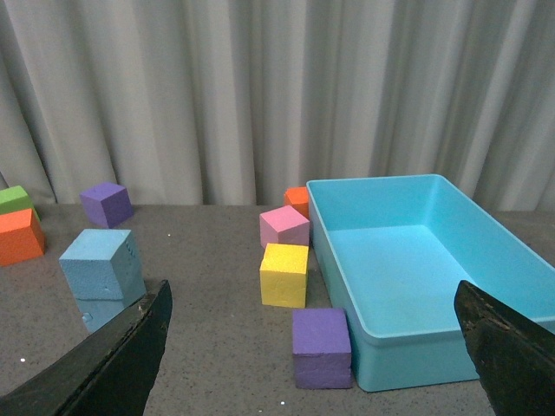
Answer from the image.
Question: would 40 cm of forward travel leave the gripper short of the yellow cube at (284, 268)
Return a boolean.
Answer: False

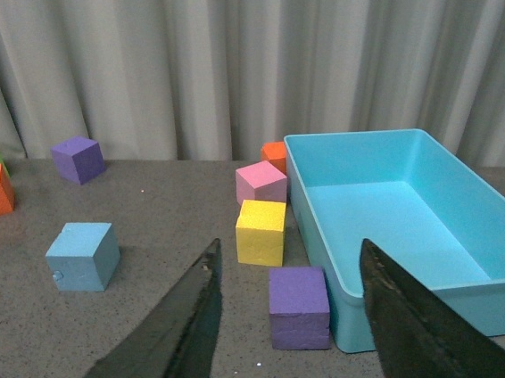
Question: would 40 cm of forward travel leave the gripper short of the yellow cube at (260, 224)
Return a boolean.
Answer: False

